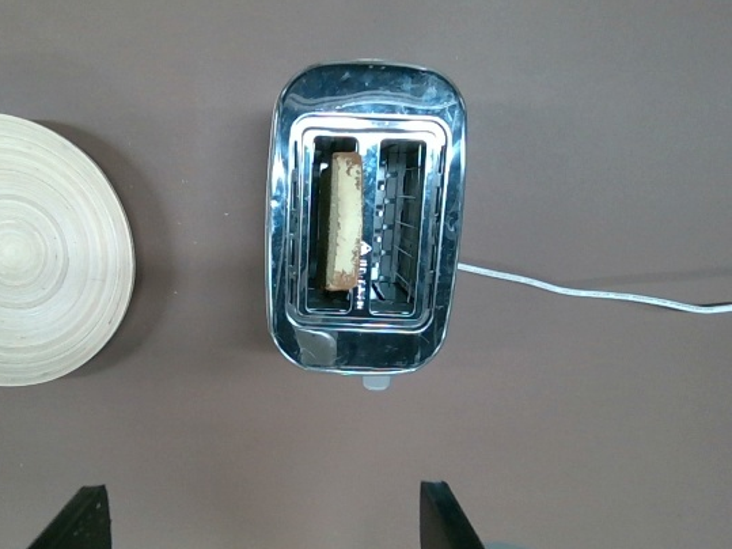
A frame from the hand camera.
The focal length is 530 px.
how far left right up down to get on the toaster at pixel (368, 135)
65 millimetres to the right, 158 millimetres up

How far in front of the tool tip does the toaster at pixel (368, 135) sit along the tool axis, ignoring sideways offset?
About 255 millimetres

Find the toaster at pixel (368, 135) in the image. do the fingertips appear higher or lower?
Lower

